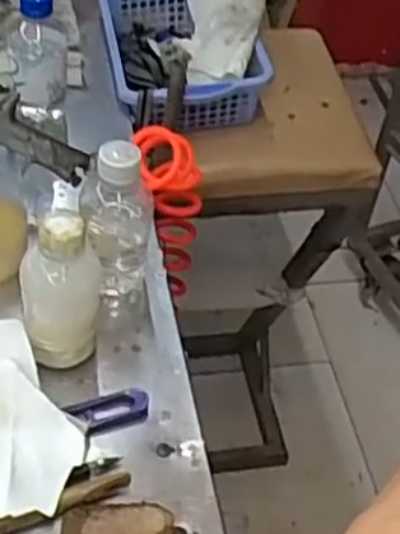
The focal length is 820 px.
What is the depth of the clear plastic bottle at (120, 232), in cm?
66.3
